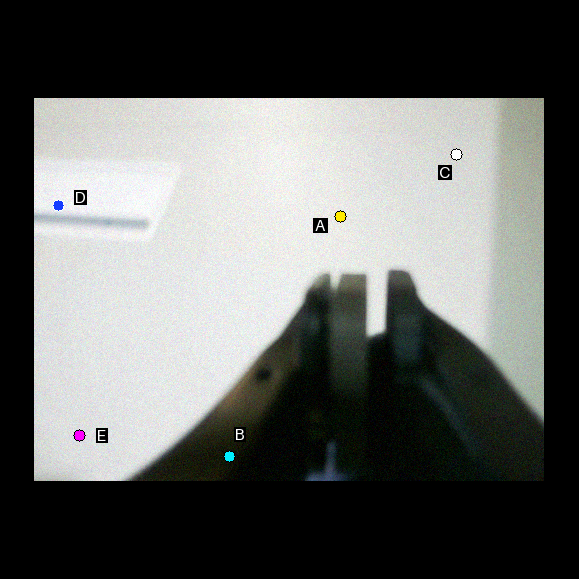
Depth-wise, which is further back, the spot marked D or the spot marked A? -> the spot marked D
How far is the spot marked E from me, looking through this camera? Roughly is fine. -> 15 inches
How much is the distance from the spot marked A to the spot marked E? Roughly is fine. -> 11 inches
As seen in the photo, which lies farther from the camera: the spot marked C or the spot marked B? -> the spot marked C
